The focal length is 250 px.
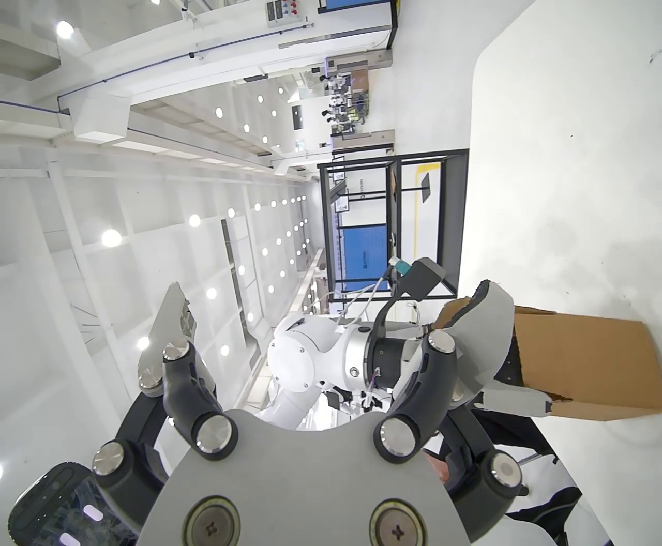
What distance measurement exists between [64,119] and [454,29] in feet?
12.32

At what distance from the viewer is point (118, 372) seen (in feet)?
9.49

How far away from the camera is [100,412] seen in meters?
2.57

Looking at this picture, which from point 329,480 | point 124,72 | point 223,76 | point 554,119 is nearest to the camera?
point 329,480

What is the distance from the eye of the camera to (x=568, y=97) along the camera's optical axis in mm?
255

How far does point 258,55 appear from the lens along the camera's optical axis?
2.83 m

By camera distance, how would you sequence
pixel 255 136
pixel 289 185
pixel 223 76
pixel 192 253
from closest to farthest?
pixel 223 76
pixel 192 253
pixel 255 136
pixel 289 185

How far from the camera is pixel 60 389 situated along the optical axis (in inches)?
90.79

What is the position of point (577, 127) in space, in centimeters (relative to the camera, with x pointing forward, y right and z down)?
(25.0, 29.4, -15.3)

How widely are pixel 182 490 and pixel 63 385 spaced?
11.861 ft

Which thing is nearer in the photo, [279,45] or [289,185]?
[279,45]

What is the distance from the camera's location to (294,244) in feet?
21.28

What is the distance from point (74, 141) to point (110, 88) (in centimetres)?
73.0

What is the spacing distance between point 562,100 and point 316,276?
6.05 m

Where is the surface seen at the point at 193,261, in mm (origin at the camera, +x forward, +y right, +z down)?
(3999, -2034, -24)

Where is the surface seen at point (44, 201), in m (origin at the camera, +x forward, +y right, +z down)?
(2.381, -2.806, -0.632)

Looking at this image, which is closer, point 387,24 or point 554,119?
point 554,119

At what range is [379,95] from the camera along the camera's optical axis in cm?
415.7

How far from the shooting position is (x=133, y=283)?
3162 millimetres

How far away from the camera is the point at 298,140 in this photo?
5651mm

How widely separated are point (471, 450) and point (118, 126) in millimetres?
3865

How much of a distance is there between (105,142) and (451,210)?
386.2cm

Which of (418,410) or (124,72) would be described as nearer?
(418,410)
